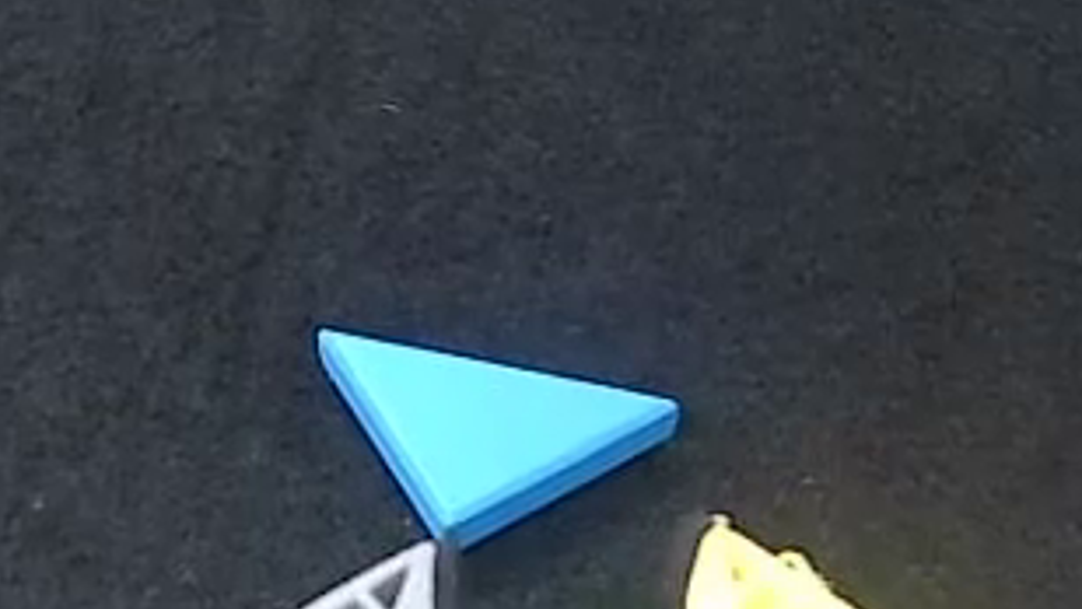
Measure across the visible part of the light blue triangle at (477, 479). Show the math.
Actual size ≈ 2.1 cm
Edge pixels: (463, 552), (501, 363)
Size in pixels = √((501 - 463)² + (552 - 363)²) = 193 px
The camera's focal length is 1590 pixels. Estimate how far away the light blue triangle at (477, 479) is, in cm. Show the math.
Distance from the camera = focal length · actual size / size in pixels = 1590 · 2.1 / 193 = 17.3 cm
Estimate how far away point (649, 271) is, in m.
0.19
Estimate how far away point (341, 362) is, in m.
0.18
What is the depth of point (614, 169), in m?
0.20
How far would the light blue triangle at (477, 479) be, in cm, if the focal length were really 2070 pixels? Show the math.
Distance from the camera = focal length · actual size / size in pixels = 2070 · 2.1 / 193 = 22.5 cm
